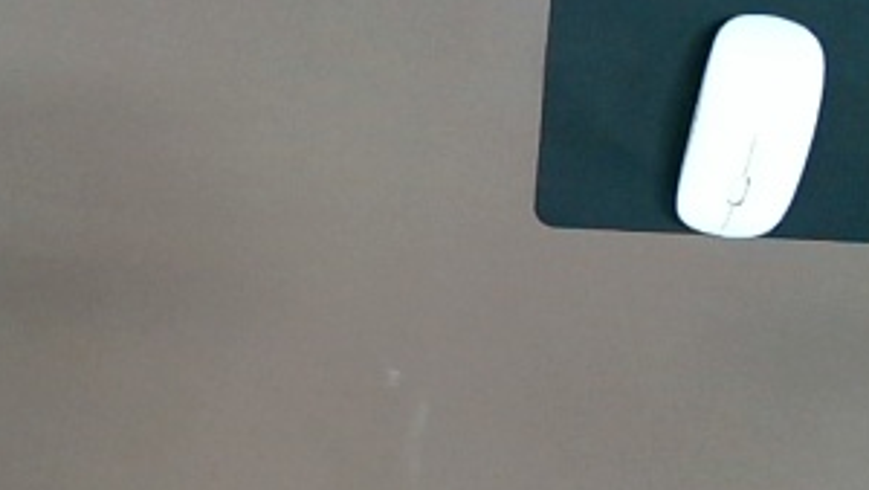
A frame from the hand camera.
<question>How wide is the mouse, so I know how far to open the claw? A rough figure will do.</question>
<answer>59 mm</answer>
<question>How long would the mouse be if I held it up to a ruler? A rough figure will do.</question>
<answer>110 mm</answer>
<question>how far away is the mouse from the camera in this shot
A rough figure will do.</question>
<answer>546 mm</answer>
